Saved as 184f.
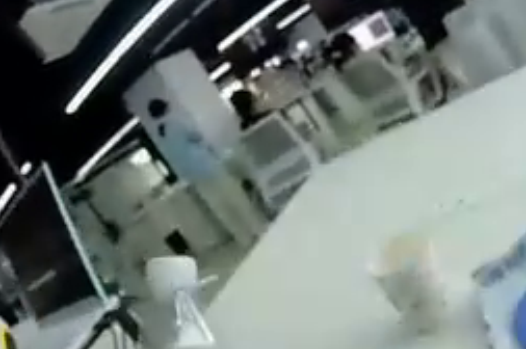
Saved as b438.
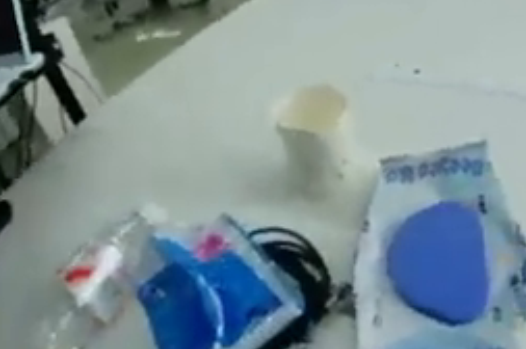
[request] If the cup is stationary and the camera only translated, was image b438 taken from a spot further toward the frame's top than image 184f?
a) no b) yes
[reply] a
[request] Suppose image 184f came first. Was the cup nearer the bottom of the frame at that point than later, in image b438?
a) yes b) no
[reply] a
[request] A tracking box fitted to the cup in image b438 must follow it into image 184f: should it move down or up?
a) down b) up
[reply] a
